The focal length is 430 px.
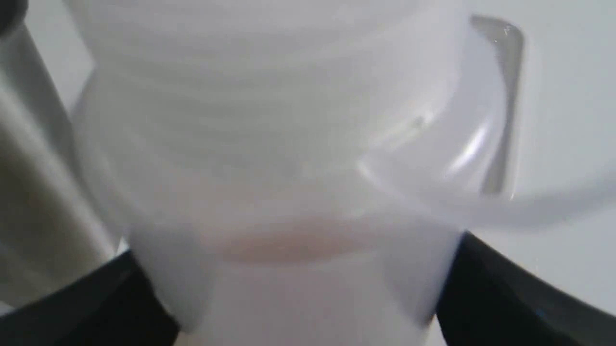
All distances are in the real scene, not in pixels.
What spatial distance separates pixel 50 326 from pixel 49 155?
0.108 meters

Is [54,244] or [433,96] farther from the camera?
[433,96]

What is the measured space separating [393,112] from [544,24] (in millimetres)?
184

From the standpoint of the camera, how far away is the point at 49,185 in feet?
0.541

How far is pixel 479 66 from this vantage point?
328 mm

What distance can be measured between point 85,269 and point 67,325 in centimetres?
15.0

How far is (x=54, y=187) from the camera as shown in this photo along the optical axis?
0.167 metres

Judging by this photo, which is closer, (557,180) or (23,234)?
(23,234)

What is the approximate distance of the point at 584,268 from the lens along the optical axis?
0.212 meters

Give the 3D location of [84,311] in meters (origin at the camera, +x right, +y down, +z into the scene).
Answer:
(-0.039, 0.026, 0.076)

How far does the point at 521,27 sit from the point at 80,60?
36.4 centimetres

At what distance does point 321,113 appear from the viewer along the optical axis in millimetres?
269

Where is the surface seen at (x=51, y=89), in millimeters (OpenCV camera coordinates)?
(-94, -27, 158)

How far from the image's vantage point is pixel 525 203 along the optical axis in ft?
0.786

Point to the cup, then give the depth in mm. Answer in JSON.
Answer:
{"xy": [29, 168], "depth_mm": 153}

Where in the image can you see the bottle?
[289, 168]

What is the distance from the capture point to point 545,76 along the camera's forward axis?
0.318 meters

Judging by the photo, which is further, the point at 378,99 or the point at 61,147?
the point at 378,99

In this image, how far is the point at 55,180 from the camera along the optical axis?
0.546ft
